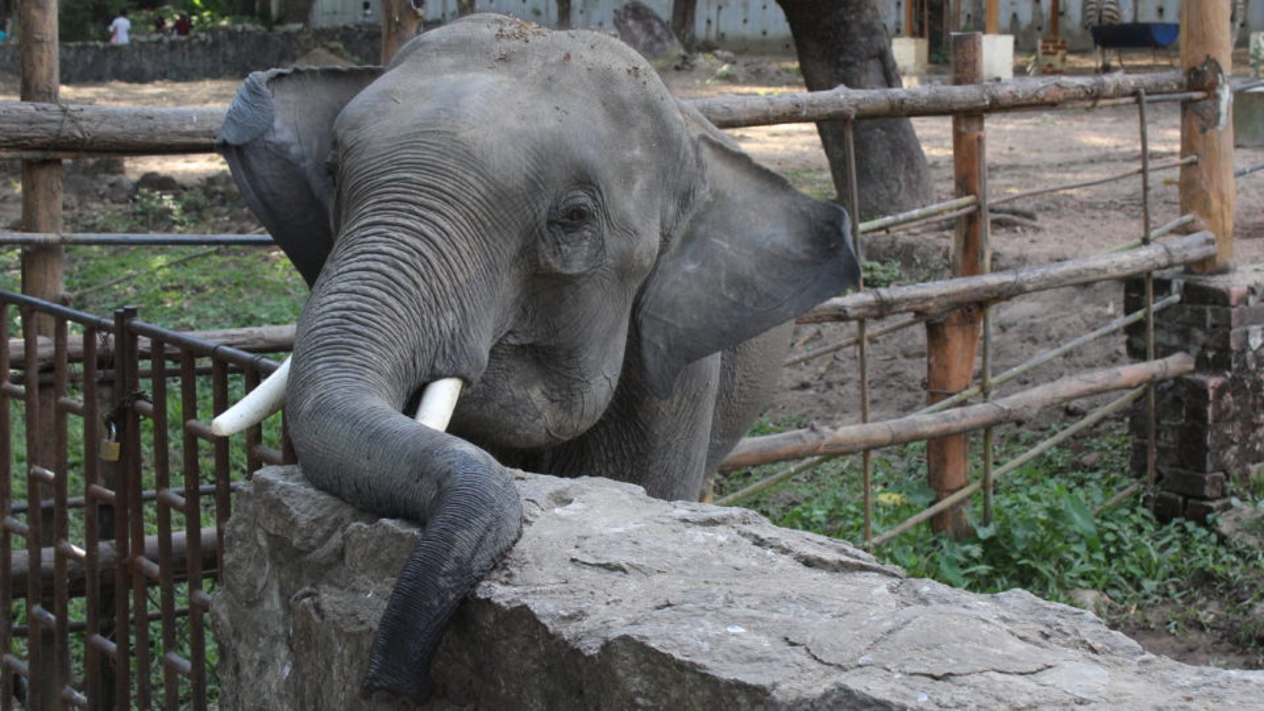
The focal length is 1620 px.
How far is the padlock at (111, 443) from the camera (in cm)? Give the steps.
Edges: (113, 420), (108, 462)
True size ~ 8.3 cm
Size in the image = sqrt((113 - 108)**2 + (462 - 420)**2) = 42 px
Distance from the camera = focal length * true size / size in the image = 1620 * 8.3 / 42 = 320.1 cm
